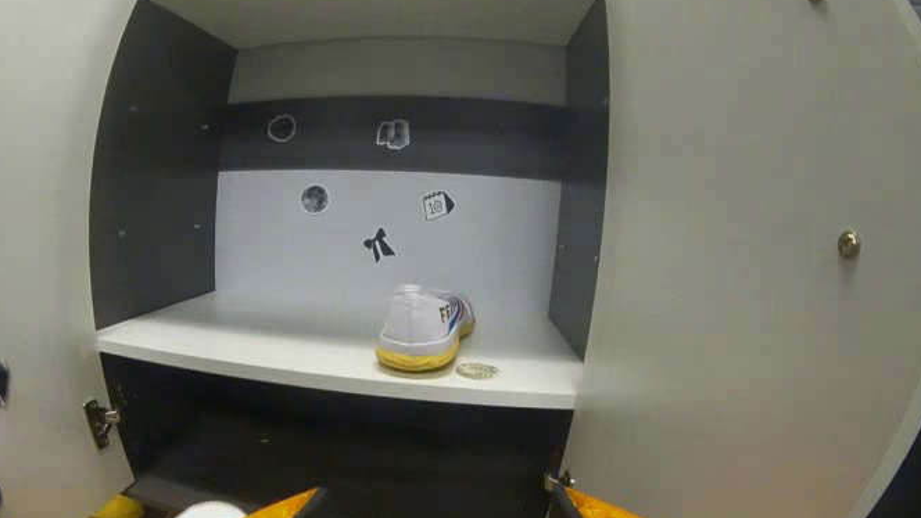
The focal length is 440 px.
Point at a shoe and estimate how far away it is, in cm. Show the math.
Location: (429, 323)
Edge pixels: (385, 320), (459, 340)
Apparent size = √((459 - 385)² + (340 - 320)²) = 77 px
True size ≈ 6.4 cm
Depth = focal length × true size / apparent size = 440 × 6.4 / 77 = 36.6 cm
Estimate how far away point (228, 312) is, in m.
0.50
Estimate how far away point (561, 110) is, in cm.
51.9
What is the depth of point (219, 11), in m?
0.37
